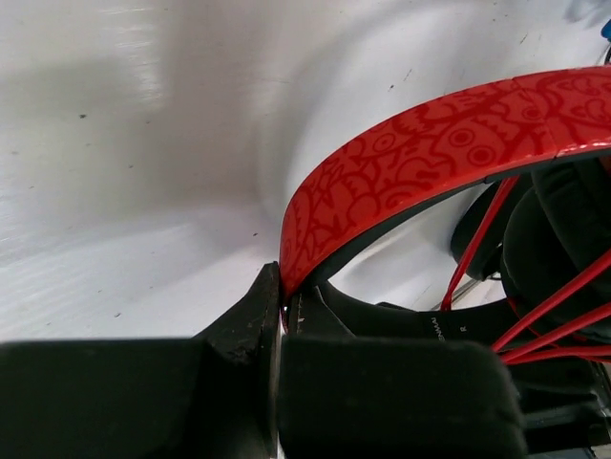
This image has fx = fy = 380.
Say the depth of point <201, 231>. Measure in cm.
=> 16
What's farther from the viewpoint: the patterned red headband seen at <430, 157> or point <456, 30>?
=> point <456, 30>
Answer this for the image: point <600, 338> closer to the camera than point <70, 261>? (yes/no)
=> No.
